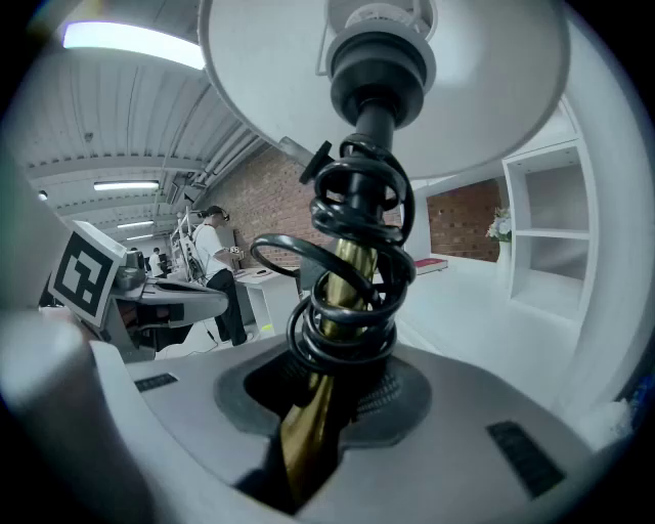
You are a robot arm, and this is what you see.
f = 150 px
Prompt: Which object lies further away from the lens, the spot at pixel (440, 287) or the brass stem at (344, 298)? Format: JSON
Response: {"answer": "spot at pixel (440, 287)"}

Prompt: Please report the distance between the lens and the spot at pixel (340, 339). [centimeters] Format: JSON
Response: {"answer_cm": 6.8}

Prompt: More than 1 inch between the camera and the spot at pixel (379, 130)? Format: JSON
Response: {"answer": true}

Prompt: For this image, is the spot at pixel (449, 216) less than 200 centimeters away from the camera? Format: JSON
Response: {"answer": true}

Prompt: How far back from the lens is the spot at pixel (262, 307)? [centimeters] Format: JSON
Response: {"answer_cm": 157.9}

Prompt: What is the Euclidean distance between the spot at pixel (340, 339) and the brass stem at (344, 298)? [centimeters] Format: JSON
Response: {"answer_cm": 2.0}

